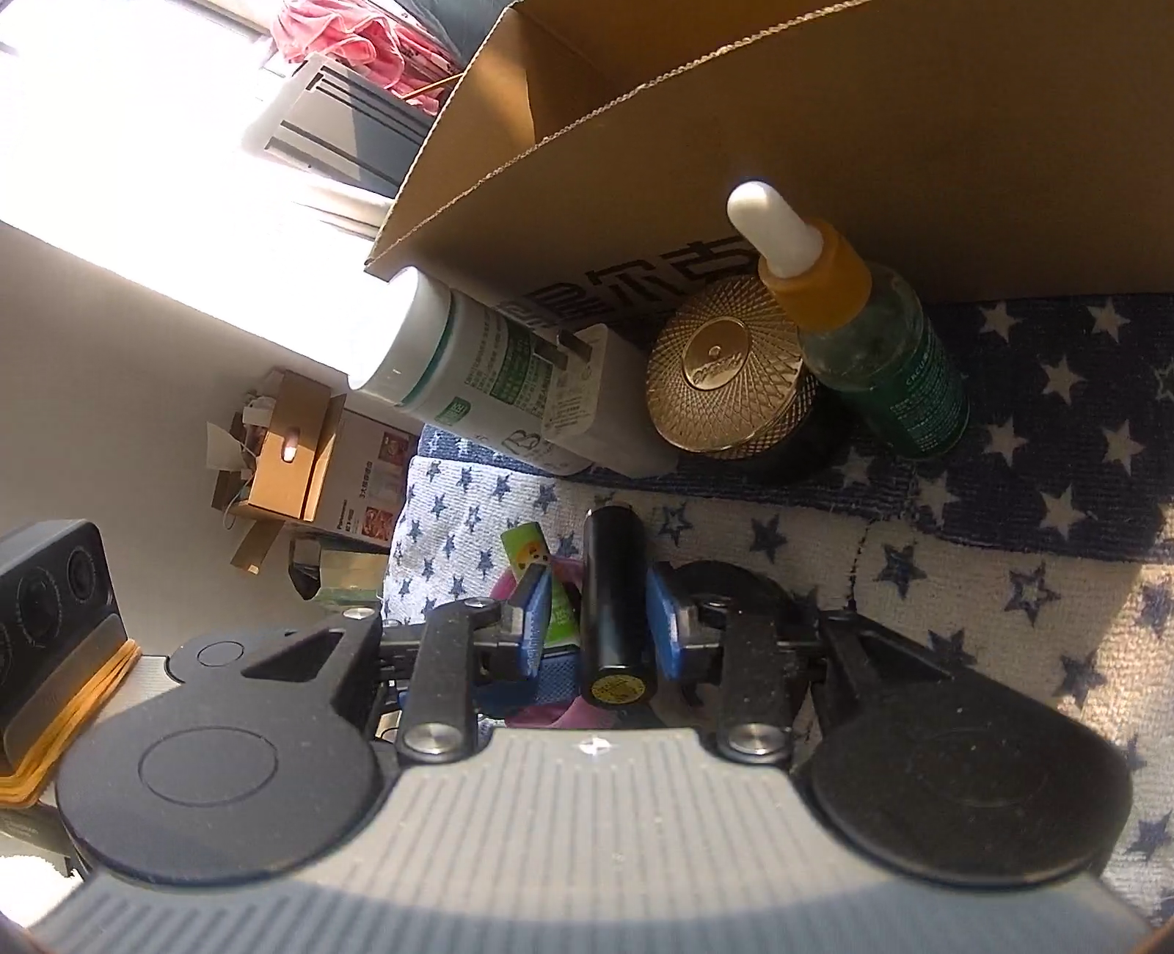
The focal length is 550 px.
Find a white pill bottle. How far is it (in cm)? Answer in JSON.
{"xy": [446, 359], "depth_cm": 19.7}
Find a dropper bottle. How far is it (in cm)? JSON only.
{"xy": [870, 343], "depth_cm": 11.2}
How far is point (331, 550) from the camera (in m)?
1.331
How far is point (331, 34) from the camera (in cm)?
144.0
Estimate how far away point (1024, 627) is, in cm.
11.3
